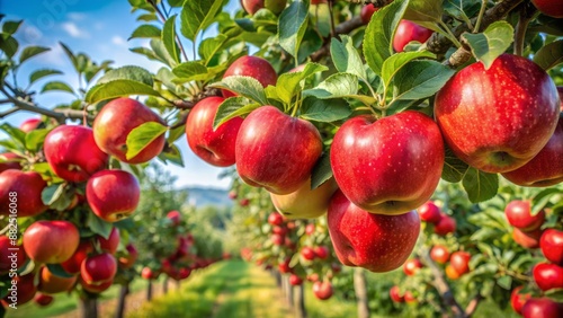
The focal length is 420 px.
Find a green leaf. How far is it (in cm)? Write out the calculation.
Location: (118, 90)
Endpoints: (86, 94), (159, 93)
Apparent size = √((159 − 86)² + (94 − 93)²) = 73 px
True size ≈ 7.0 cm
Depth = focal length × true size ÷ apparent size = 420 × 7.0 ÷ 73 = 40.3 cm
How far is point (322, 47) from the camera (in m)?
0.502
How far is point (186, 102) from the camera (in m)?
0.446
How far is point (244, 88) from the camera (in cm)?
32.3
